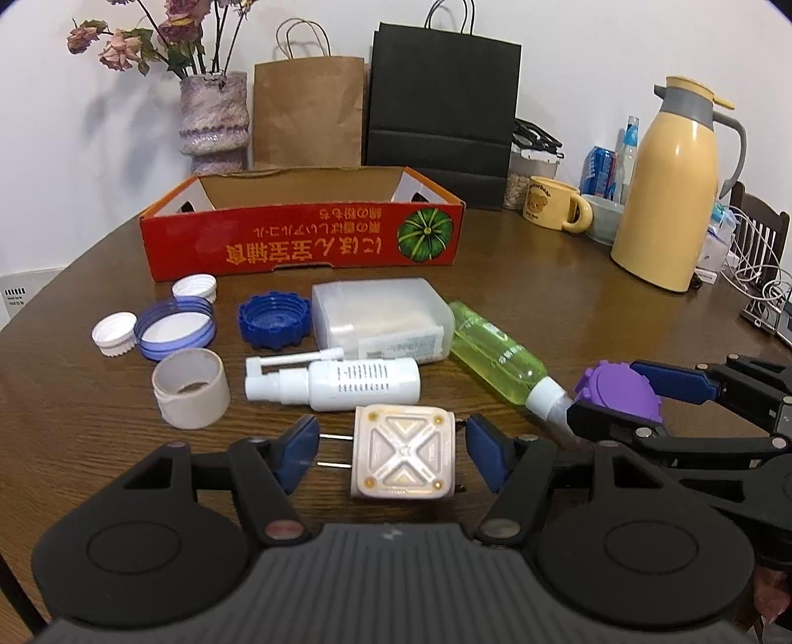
Q: Which direction, right or left, gets the white charger cube at x=405, y=448 over to the mottled purple vase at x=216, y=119?
(A) right
(B) left
A: B
Q: In the image, does the cardboard box at x=339, y=218 appear up or down from the brown paper bag at x=306, y=101?
(A) up
(B) down
A: B
Q: Which side of the image would the cardboard box at x=339, y=218 move toward on its way to the mottled purple vase, the left or the right?
(A) right
(B) left
A: B
Q: depth check: moving the white charger cube at x=405, y=448 to the black paper bag at x=444, y=90, does it go closer to the camera or farther from it?
(A) farther
(B) closer
A: A
Q: Across the image, toward the mottled purple vase, which way does the black paper bag at x=444, y=90 need to go? Left or right?
(A) left
(B) right
A: A
Q: With respect to the image's vertical axis, is the white charger cube at x=405, y=448 displaced down or up from the black paper bag at x=444, y=90?
(A) up
(B) down
A: B
